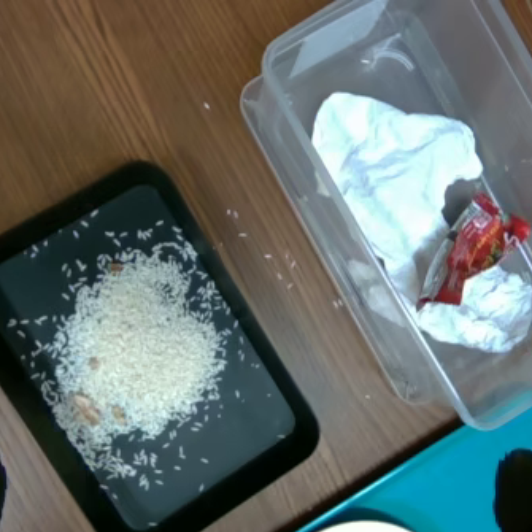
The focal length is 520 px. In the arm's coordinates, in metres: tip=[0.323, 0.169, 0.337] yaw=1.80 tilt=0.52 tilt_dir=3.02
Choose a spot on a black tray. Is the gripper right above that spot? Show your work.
Black tray: pixel (5, 283)
Spot straight below the gripper: (172, 341)
Error right in the picture: about -0.132 m
Error up in the picture: about 0.046 m
Picture right, in the arm's axes = (cos(yaw), sin(yaw)) = (cos(1.80), sin(1.80)) = (-0.227, 0.974)
Picture up, in the arm's axes = (-sin(yaw), cos(yaw)) = (-0.974, -0.227)
Move = error right * picture right + error up * picture up = -0.132 * (-0.227, 0.974) + 0.046 * (-0.974, -0.227) = (-0.015, -0.139) m
Goal = tip + move = (0.323, 0.169) + (-0.015, -0.139) = (0.308, 0.030) m
Distance to move = sqrt((-0.015)^2 + (-0.139)^2) = 0.140 m
Lined up (within 0.02 m)? 0.140 >= 0.02, so no
